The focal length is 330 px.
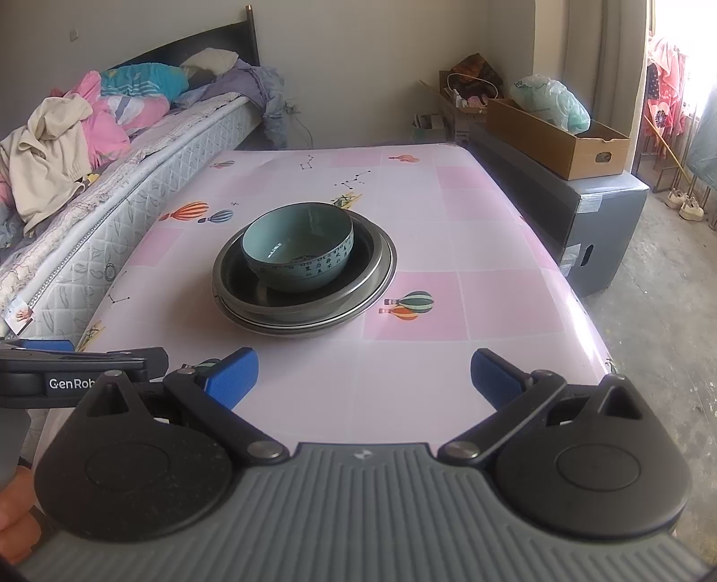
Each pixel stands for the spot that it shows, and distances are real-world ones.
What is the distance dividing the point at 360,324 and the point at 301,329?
0.220ft

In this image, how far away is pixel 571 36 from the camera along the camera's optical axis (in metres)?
0.946

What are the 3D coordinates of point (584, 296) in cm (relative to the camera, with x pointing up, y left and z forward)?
(-7.8, -74.0, 94.7)

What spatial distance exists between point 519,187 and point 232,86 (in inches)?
54.42

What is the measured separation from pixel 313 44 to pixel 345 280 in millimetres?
1831

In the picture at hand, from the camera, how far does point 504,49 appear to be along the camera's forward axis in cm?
130.1

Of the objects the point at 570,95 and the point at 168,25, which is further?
the point at 168,25

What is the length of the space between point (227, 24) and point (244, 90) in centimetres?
60.3

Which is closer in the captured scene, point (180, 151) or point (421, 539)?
point (421, 539)

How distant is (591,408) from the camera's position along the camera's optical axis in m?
0.062

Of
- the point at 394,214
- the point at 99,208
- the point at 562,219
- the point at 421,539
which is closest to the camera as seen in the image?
the point at 421,539

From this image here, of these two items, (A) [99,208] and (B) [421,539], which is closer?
(B) [421,539]

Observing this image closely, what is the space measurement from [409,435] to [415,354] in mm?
79

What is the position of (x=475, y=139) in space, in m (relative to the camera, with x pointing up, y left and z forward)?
(0.470, -0.395, 1.070)

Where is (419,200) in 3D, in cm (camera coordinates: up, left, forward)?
(11.3, -8.7, 50.6)

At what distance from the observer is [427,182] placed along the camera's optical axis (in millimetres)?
550

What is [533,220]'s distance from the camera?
2.860ft

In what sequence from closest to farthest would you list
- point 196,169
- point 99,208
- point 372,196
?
1. point 372,196
2. point 99,208
3. point 196,169

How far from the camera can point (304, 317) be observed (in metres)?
0.280

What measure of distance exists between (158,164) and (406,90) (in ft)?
4.761

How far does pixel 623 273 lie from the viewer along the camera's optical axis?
1.013 metres

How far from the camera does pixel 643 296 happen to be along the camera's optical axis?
91.9cm

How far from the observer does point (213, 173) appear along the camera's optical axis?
2.174ft
